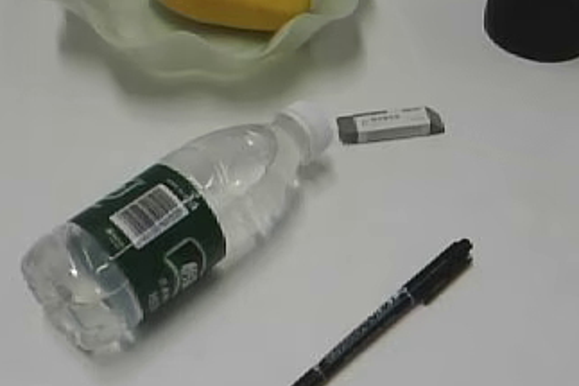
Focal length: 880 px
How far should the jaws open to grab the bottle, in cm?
6 cm

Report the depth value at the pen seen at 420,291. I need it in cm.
44 cm

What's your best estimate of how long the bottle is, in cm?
18 cm

